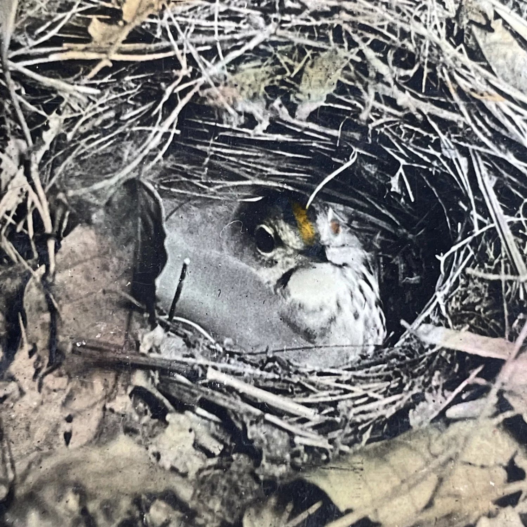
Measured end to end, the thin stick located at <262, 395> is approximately 1.7 inches.
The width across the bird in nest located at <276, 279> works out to 2.3 inches.
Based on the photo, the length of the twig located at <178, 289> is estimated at 1.0 inches.
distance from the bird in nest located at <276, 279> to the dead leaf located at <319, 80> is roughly 2.9 inches
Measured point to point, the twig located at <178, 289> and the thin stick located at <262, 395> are 1.9 inches apart.
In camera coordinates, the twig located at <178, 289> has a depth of 9.1 inches.
